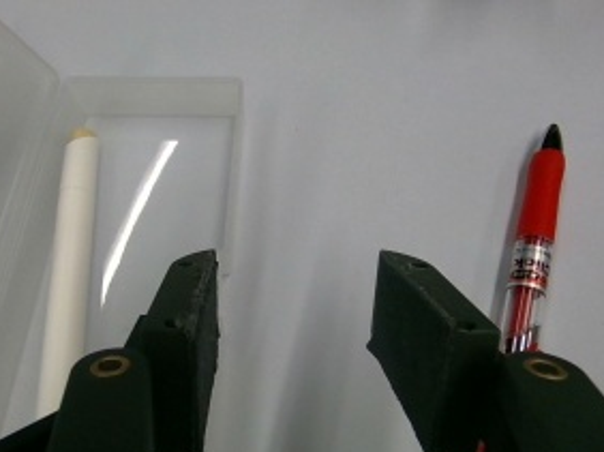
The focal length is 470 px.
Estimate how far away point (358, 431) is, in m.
0.14
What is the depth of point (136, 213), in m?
0.18
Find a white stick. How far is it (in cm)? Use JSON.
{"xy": [69, 281], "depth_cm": 15.7}
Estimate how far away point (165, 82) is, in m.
0.18
